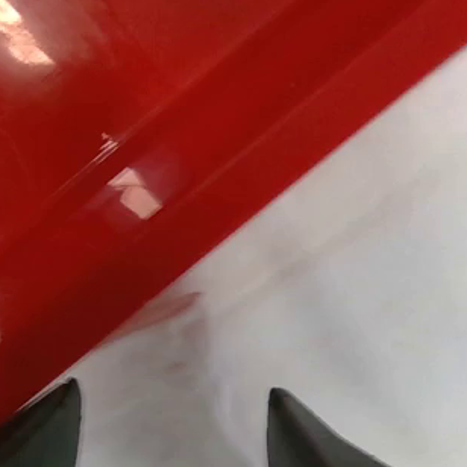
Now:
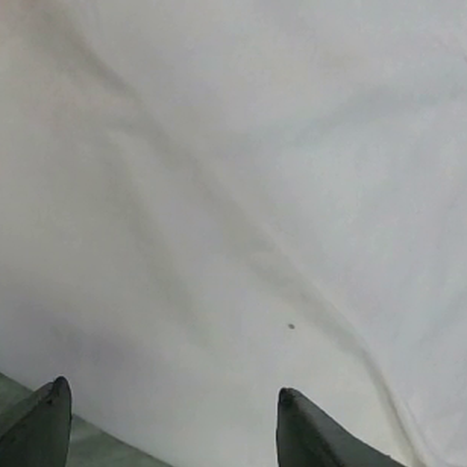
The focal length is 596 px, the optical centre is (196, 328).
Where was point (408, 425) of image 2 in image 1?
out of view
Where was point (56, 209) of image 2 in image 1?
out of view
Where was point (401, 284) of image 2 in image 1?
out of view
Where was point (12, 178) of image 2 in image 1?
out of view
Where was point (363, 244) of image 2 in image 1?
out of view
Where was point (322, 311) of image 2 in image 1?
out of view
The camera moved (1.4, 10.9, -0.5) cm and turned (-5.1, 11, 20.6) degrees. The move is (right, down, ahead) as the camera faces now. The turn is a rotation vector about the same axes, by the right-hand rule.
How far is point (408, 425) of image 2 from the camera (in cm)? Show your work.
Same point in image 1: out of view, so can't triangulate
Depth ≈ 37.8 cm
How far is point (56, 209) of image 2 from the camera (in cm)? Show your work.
Same point in image 1: out of view, so can't triangulate
Depth ≈ 23.0 cm
